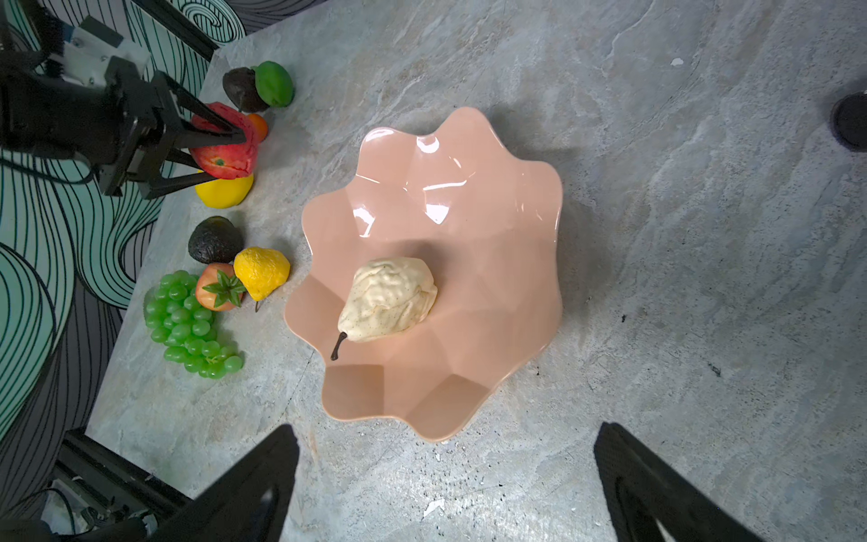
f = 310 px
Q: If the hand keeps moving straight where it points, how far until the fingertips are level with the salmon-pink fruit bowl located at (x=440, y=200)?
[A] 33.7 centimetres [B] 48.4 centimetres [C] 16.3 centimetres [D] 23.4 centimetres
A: [D]
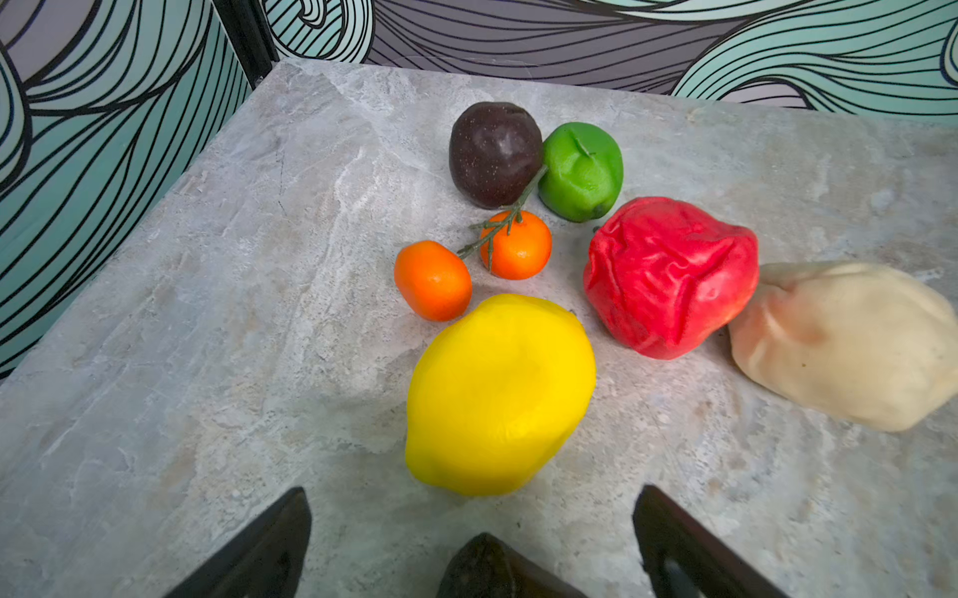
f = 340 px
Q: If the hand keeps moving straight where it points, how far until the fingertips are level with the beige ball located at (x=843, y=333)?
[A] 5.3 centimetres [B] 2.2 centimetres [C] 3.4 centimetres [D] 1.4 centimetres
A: [A]
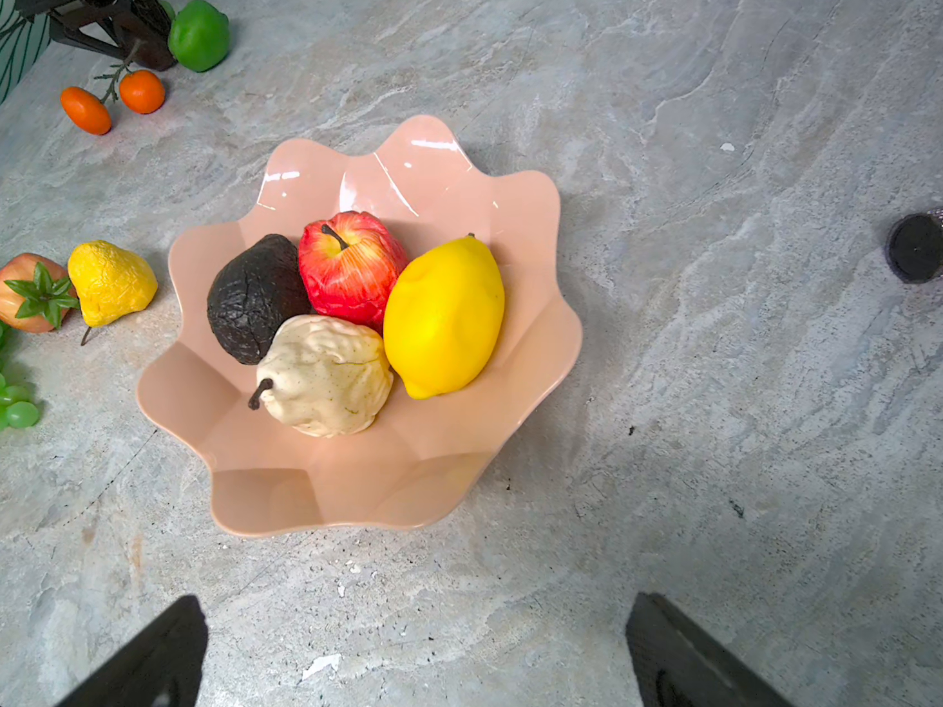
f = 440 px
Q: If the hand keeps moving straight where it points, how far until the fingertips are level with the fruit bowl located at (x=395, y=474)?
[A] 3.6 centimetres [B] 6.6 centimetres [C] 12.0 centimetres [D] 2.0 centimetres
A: [C]
